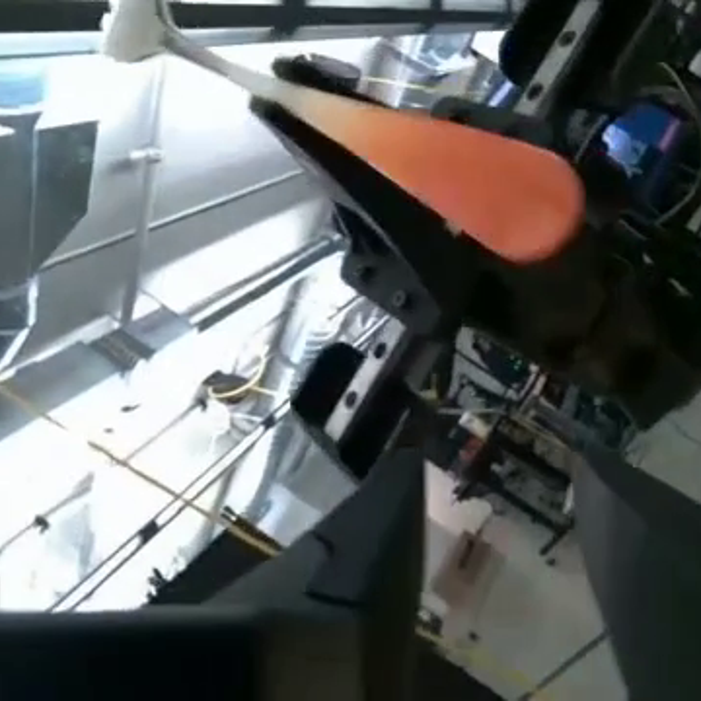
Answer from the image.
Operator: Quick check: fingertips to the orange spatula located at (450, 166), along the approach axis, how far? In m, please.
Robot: Something like 0.034 m.
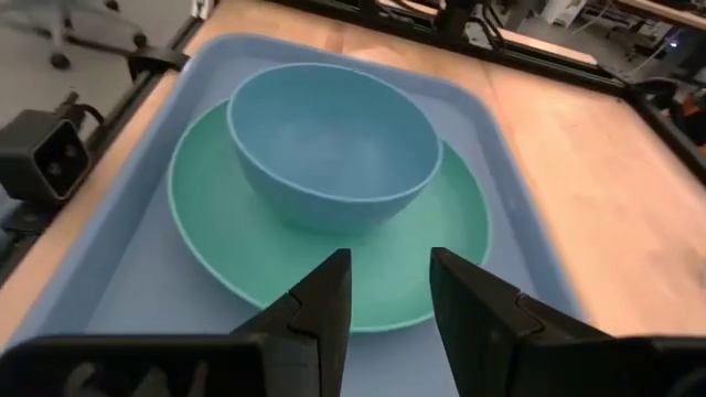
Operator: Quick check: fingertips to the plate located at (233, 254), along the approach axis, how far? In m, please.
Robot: Something like 0.114 m.
